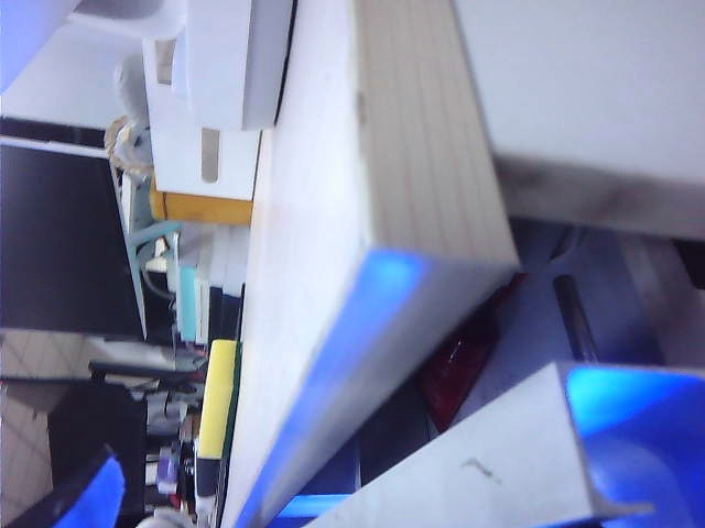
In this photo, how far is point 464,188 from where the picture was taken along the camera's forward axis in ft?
0.26

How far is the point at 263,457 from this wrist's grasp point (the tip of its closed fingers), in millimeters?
92

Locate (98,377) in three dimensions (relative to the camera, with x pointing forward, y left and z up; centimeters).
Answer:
(142.8, 73.7, -32.8)

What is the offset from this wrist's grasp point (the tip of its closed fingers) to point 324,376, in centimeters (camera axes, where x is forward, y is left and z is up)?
(1.3, -0.1, 1.2)

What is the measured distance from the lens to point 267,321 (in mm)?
227

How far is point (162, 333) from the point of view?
61.83 inches

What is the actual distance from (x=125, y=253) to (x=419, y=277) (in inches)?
32.37

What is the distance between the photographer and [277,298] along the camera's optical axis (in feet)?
0.64

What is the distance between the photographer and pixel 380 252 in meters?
0.07

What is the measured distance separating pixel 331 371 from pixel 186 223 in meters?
0.69

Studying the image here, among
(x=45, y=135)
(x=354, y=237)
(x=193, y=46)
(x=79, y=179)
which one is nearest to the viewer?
(x=354, y=237)

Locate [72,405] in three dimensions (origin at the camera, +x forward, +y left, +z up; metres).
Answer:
(1.398, 0.796, -0.397)

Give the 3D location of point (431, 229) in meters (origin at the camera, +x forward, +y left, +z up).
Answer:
(0.073, -0.011, 0.005)

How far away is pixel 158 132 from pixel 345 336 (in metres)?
0.56

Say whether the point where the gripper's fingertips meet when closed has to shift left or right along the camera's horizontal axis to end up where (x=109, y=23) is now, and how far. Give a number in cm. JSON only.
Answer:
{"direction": "left", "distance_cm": 17.4}

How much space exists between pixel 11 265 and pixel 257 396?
75.7cm

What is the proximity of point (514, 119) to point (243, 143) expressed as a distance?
1.781ft

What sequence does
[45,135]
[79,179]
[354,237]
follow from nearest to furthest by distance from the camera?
[354,237]
[79,179]
[45,135]

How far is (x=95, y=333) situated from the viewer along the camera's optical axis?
1010 millimetres

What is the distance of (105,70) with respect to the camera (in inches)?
29.96

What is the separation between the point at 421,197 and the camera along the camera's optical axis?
7.6 centimetres

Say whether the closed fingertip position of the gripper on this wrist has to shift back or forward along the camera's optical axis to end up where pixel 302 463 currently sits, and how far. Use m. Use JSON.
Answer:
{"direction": "forward", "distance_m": 0.084}

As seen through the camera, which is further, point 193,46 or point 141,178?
point 141,178

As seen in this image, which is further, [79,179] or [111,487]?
[79,179]

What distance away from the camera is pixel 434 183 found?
0.256ft

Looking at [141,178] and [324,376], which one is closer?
[324,376]

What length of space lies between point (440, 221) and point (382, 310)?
19mm
